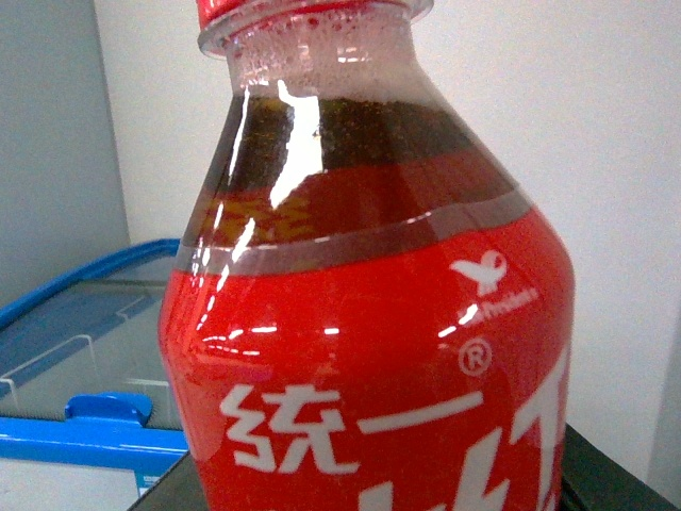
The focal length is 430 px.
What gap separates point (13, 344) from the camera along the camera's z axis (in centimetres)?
57.0

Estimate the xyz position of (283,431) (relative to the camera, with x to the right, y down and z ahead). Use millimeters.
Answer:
(-9, 28, 70)

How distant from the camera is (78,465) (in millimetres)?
399

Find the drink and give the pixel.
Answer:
[372,352]

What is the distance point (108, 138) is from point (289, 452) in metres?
0.96

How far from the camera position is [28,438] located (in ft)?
1.33

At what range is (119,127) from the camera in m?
0.86

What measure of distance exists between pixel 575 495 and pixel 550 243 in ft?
0.14

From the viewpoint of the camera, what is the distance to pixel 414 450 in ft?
0.23

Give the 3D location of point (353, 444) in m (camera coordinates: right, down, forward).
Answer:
(0.002, 0.030, 0.069)

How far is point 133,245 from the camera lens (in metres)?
0.94

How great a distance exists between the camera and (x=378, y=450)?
7.0 cm

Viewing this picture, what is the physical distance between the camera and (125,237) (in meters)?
0.93

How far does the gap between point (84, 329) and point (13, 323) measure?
109mm
